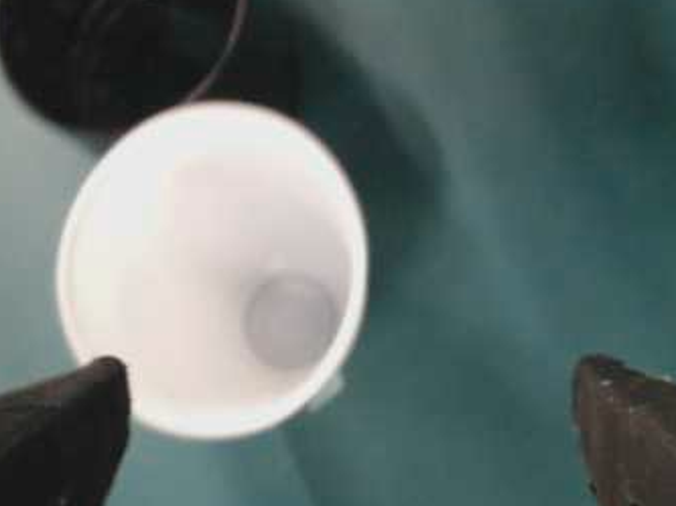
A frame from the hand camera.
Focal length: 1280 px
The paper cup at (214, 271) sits 0.371 m from the camera.
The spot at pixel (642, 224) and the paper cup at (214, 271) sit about 0.123 m from each other.
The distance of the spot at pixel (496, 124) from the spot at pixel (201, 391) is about 0.116 m.
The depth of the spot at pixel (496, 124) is 0.378 m.
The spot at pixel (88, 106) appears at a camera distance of 0.389 m.
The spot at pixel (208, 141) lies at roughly 0.329 m from the camera.
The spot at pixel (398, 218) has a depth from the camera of 0.378 m.
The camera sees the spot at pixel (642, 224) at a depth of 0.360 m.
